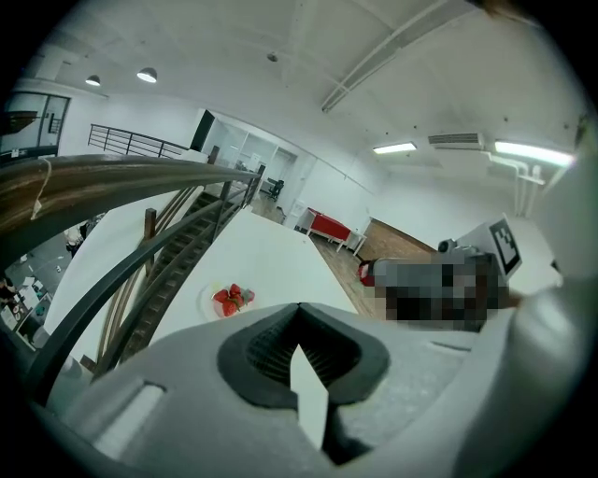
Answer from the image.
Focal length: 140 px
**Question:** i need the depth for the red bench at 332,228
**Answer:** 11.9 feet

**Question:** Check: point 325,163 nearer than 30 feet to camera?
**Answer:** Yes

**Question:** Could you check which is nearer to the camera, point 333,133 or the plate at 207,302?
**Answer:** The plate at 207,302

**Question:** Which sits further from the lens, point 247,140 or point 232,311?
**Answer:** Point 247,140

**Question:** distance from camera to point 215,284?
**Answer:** 1.1 feet

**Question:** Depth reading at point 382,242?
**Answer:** 12.8 feet

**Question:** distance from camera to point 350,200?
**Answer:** 14.1 feet

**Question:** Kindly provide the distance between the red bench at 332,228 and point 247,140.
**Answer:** 15.2 feet

